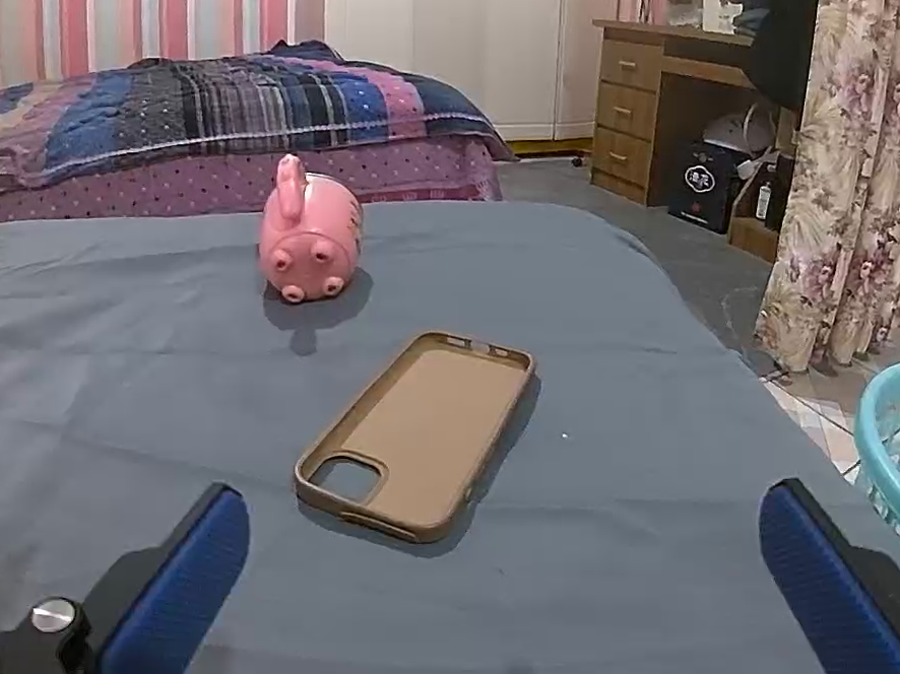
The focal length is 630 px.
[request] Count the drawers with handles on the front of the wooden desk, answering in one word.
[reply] Three
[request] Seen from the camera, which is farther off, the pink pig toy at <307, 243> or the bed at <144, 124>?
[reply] the bed
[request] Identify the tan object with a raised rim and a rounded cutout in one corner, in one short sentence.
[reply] It is a phone case.
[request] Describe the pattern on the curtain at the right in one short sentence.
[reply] The curtain has a floral pattern.
